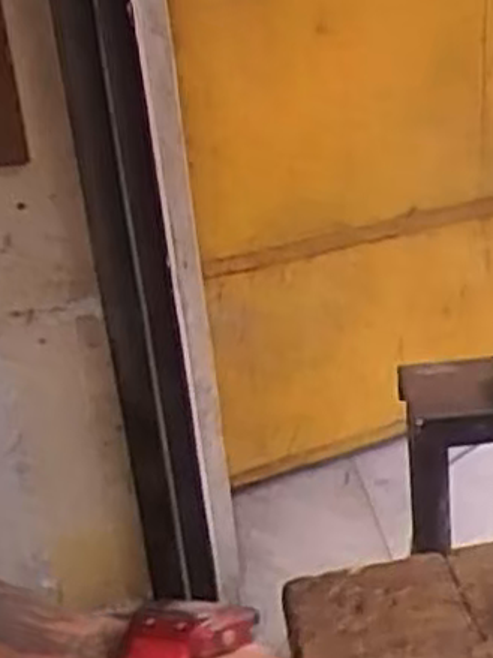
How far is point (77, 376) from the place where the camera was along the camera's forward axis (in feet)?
3.793

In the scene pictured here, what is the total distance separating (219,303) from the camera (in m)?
1.731

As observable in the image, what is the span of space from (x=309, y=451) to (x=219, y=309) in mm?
335

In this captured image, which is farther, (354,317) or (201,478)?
(354,317)

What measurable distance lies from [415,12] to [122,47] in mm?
820

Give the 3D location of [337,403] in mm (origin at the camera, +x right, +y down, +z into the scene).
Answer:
(169, 138, 1852)

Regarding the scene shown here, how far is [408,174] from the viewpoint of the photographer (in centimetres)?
175.0

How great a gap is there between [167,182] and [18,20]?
215 mm

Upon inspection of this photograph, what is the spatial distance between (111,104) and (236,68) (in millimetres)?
544

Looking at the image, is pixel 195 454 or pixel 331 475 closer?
pixel 195 454

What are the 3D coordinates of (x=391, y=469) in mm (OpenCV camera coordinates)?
(271, 262, 1865)

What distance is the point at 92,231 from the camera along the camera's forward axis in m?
1.099

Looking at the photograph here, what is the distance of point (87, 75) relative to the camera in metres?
1.044

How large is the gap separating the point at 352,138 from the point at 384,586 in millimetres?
1240

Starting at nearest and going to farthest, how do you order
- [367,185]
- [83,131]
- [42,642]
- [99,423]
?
[42,642] → [83,131] → [99,423] → [367,185]

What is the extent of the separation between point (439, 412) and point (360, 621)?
0.633m

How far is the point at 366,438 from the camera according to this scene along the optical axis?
6.160 ft

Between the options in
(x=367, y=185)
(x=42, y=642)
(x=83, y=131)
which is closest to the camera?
(x=42, y=642)

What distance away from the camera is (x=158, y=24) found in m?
1.017

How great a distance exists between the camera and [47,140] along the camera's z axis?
41.88 inches

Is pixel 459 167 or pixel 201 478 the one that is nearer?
pixel 201 478

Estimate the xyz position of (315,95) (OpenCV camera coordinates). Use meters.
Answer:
(0.113, -0.381, 1.638)

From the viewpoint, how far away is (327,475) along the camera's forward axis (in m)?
1.881
